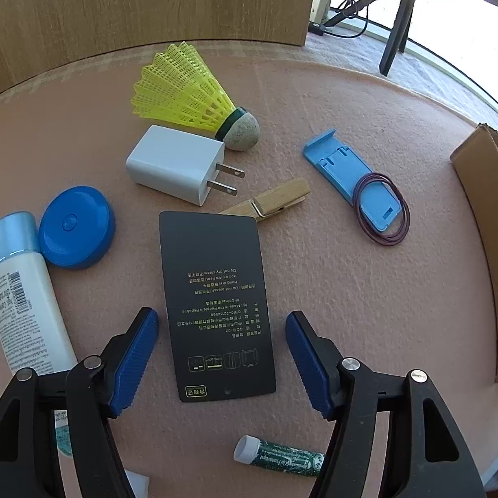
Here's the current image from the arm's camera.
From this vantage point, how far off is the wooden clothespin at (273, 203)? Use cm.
13.0 cm, roughly.

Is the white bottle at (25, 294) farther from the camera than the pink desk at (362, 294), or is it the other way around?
Looks like the pink desk.

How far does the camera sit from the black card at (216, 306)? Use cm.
I'd estimate 11.7 cm.

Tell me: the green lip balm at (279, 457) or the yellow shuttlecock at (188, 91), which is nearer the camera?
The green lip balm, it seems.

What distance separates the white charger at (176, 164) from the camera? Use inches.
The white charger at (176, 164) sits about 4.9 in away.

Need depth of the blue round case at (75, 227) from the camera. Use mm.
It's 121 mm away.

